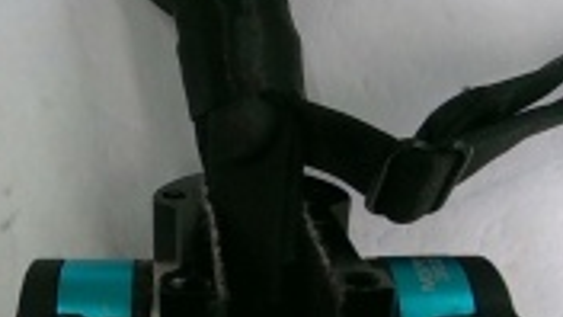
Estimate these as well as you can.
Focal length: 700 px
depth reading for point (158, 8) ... 114 mm
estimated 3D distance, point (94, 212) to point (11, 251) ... 15 mm
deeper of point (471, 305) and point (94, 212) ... point (94, 212)
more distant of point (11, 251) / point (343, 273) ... point (11, 251)
